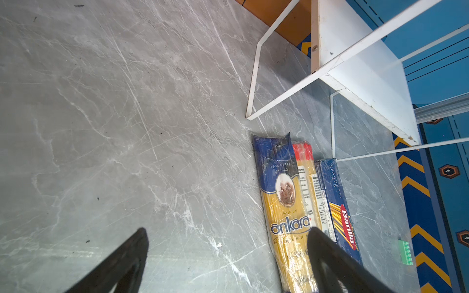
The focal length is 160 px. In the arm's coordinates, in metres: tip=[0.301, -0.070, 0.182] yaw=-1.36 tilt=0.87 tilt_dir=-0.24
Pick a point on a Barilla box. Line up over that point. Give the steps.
Barilla box: pixel (334, 199)
Going straight down, the gripper lands at: (171, 214)
Error right in the image ≈ 0.329 m
Error up in the image ≈ 0.016 m
Image right, in the arm's axes = (cos(yaw), sin(yaw)) = (cos(-1.36), sin(-1.36)) = (0.209, -0.978)
Image up, in the arm's axes = (-sin(yaw), cos(yaw)) = (0.978, 0.209)
Move = error right × image right + error up × image up = 0.329 × (0.209, -0.978) + 0.016 × (0.978, 0.209) = (0.084, -0.318) m
Target = tip + move = (0.301, -0.070) + (0.084, -0.318) = (0.385, -0.388) m
Distance to move = √(0.084² + (-0.318)²) = 0.329 m
Lined up before moving (within 0.02 m)? 0.329 ≥ 0.02, so no
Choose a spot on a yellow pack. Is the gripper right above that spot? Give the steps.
Yellow pack: pixel (287, 219)
Going straight down, the gripper lands at: (171, 214)
Error right in the image ≈ 0.189 m
Error up in the image ≈ -0.013 m
Image right, in the arm's axes = (cos(yaw), sin(yaw)) = (cos(-1.36), sin(-1.36)) = (0.209, -0.978)
Image up, in the arm's axes = (-sin(yaw), cos(yaw)) = (0.978, 0.209)
Move = error right × image right + error up × image up = 0.189 × (0.209, -0.978) + (-0.013) × (0.978, 0.209) = (0.027, -0.188) m
Target = tip + move = (0.301, -0.070) + (0.027, -0.188) = (0.328, -0.258) m
Distance to move = √(0.027² + (-0.188)²) = 0.190 m
Lined up (within 0.02 m)? 0.190 ≥ 0.02, so no
